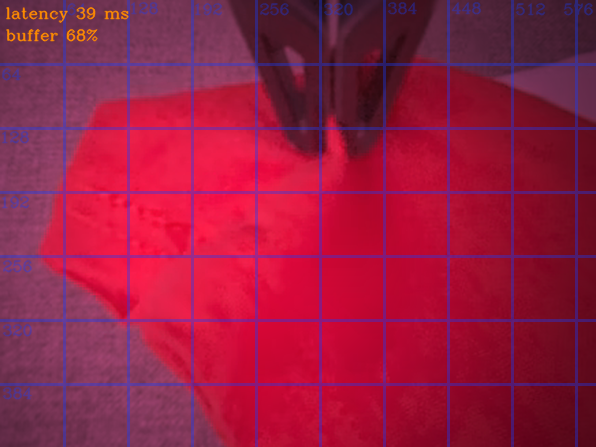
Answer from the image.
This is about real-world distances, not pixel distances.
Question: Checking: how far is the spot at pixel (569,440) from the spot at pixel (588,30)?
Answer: 0.088 meters or so.

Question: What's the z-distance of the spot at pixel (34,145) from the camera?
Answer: It's about 0.130 meters away.

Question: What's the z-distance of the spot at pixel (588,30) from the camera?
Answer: Its depth is about 0.140 meters.

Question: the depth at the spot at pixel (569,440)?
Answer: The camera is 0.104 meters from the spot at pixel (569,440).

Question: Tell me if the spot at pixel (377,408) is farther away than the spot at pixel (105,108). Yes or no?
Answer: No.

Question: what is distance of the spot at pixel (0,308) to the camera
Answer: Roughly 0.123 meters from the viewpoint.

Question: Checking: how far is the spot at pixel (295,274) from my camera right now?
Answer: Close to 0.107 meters.

